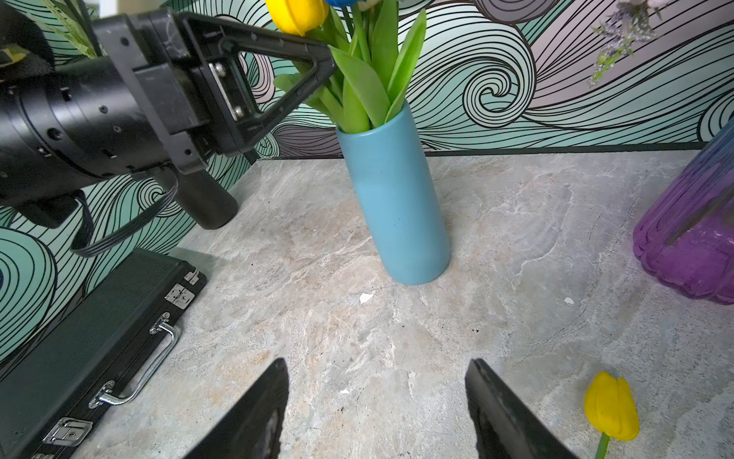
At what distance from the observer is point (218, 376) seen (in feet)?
1.23

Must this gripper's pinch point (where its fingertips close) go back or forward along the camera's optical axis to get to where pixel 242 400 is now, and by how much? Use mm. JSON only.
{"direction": "back", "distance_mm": 23}

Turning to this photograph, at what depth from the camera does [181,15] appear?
0.406 feet

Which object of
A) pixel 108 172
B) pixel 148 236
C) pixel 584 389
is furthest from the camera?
pixel 148 236

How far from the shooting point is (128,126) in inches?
5.52

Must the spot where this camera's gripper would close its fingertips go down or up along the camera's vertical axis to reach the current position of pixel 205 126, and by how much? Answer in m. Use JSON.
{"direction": "up", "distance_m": 0.105}

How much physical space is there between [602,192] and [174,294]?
2.316ft

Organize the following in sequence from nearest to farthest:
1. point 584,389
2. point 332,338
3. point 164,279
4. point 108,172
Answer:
point 108,172, point 584,389, point 332,338, point 164,279

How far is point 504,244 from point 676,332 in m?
0.18

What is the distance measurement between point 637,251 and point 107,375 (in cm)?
73.1

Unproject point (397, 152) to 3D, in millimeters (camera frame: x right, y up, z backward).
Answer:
(22, 64, -235)

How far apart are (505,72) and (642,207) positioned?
0.27m

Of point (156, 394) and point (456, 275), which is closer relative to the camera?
point (456, 275)

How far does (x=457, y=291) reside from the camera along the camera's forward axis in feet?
1.13

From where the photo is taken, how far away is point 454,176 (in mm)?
483

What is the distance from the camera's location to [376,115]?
211 mm

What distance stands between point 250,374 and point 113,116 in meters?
0.34

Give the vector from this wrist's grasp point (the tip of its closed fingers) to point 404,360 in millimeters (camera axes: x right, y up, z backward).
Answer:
(37, -100, -215)

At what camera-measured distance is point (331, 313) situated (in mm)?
383

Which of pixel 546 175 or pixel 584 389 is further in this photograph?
pixel 546 175

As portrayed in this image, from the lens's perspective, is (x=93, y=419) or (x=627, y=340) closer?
(x=627, y=340)

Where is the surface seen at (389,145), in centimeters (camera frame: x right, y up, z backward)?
(1.5, 6.7, -22.9)

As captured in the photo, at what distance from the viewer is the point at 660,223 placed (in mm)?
259

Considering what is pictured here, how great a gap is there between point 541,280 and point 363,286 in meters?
0.24

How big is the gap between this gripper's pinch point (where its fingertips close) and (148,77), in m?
0.16

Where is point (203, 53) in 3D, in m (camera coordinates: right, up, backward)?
(-0.088, 0.084, -0.133)

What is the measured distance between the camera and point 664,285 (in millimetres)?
276
